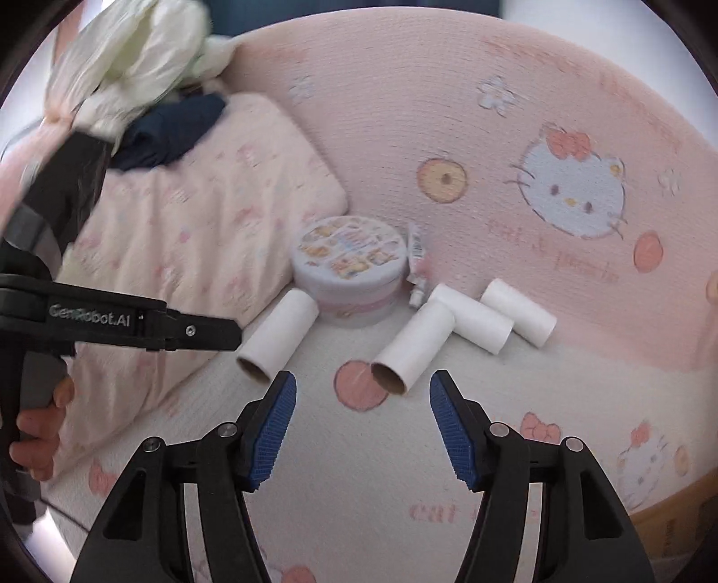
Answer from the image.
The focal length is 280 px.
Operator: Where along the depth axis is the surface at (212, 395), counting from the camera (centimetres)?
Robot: The camera is 24.8 centimetres from the surface at (212, 395).
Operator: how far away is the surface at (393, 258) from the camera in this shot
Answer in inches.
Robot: I'd say 11.6 inches.
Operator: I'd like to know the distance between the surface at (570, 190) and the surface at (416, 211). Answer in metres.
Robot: That's roughly 0.230 metres.
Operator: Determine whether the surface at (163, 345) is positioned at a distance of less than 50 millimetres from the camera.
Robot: No.
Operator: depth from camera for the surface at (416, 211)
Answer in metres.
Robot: It's 0.369 metres away.
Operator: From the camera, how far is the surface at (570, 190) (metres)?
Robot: Roughly 0.273 metres.
